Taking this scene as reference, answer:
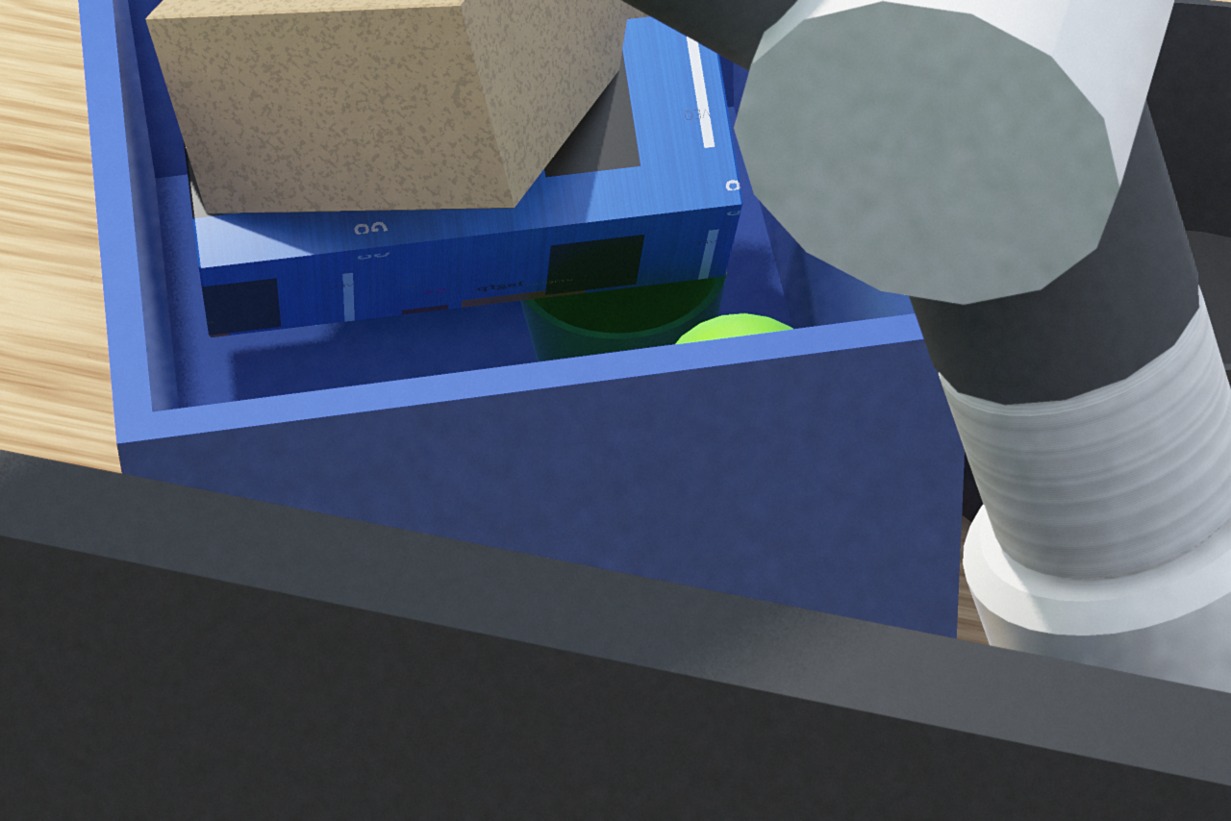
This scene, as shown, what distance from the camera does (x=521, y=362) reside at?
59.47 inches

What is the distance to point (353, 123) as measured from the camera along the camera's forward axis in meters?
1.30

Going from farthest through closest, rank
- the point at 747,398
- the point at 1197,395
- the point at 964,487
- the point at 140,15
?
1. the point at 140,15
2. the point at 964,487
3. the point at 747,398
4. the point at 1197,395

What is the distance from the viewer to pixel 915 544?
126.5 cm

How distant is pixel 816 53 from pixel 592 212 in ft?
2.10

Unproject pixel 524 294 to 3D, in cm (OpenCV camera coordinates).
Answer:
(-3.3, -4.2, 141.5)

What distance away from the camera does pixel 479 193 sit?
4.255ft

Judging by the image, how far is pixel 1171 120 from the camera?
151.4cm

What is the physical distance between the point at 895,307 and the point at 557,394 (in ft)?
0.43

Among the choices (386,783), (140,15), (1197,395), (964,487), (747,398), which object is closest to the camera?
(386,783)

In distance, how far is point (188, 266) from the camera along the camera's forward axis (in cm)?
155.5

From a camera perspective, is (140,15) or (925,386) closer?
(925,386)

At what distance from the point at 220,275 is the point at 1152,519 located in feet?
2.03

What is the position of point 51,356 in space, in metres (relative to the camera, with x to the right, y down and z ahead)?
(-0.218, -0.021, 1.526)

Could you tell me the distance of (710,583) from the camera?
126.3 centimetres

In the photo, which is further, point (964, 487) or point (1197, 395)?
point (964, 487)

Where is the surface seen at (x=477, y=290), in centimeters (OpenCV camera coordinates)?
(-4.9, -4.3, 140.4)

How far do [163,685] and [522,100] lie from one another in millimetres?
601

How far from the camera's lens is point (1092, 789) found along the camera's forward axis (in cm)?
66.5

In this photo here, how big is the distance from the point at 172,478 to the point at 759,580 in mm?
197

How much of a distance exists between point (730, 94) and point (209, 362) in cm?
24.9

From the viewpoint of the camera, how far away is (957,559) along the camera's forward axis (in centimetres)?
127.3
